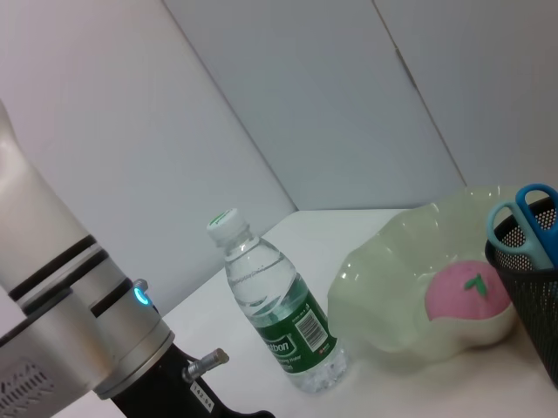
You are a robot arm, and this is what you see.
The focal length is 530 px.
How far into the scene is the fruit plate, counting from the camera? A rough figure will do.

Around 0.52 meters.

Would the bottle cap make it through a 0.01 meters-wide passage? Return a boolean.

False

How far off is the bottle cap at <229, 224> from the fruit plate at <377, 293>? A rough figure will do.

Around 0.17 meters.

What is the distance between the camera and the bottle cap? A rough figure will do.

Around 0.43 meters.

